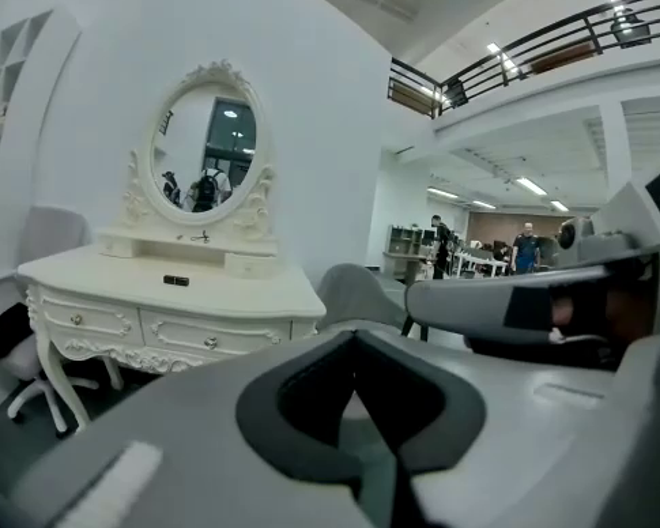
Input: Tell me which of the point at [489, 106] and the point at [291, 94] sits nearer to the lens.
Output: the point at [291, 94]
Input: What's the range from the camera to the point at [509, 143]?
Output: 2.29 meters
Input: Can you estimate how far the point at [291, 94] is from the point at [434, 170]?
Output: 4.57 meters
Input: Depth of the point at [543, 176] from the viewer?
Output: 2.87 meters
